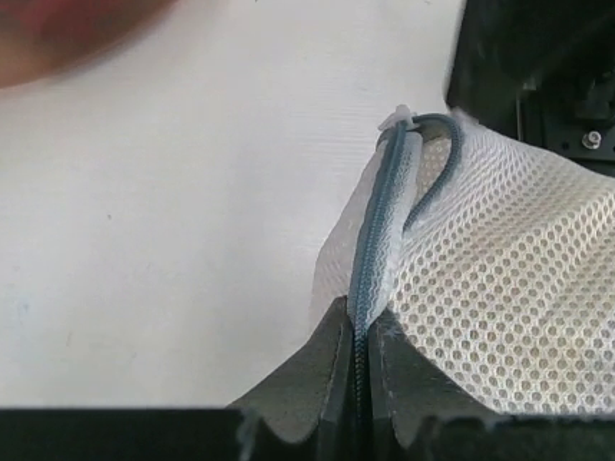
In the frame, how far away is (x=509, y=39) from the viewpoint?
0.103 meters

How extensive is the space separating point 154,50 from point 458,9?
24.8cm

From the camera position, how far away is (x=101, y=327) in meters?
0.374

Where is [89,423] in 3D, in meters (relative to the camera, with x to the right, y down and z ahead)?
(-0.013, 0.012, 0.035)

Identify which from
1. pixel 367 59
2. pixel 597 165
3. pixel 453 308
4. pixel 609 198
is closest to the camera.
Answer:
pixel 453 308

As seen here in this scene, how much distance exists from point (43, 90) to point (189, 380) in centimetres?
24.5

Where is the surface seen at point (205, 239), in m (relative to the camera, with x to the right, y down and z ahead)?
(-0.069, 0.007, 0.394)

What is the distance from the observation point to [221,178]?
0.411 m

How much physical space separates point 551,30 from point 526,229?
0.275 ft

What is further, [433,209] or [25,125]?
[25,125]

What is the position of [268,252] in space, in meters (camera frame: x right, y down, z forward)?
(-0.026, 0.015, 0.390)

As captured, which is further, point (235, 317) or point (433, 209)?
point (235, 317)

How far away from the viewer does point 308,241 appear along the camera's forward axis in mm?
392

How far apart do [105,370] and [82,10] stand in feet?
0.819

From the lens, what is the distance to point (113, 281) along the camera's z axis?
1.265ft

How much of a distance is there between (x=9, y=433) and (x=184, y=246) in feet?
1.192

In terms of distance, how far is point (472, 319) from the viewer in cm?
15.7

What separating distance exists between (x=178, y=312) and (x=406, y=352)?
0.965 ft

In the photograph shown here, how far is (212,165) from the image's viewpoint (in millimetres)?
415

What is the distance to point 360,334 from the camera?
12.4 centimetres

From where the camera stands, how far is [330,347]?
0.107 metres

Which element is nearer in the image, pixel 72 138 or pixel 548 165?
pixel 548 165

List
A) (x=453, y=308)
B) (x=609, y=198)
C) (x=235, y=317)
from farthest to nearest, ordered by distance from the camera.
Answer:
1. (x=235, y=317)
2. (x=609, y=198)
3. (x=453, y=308)
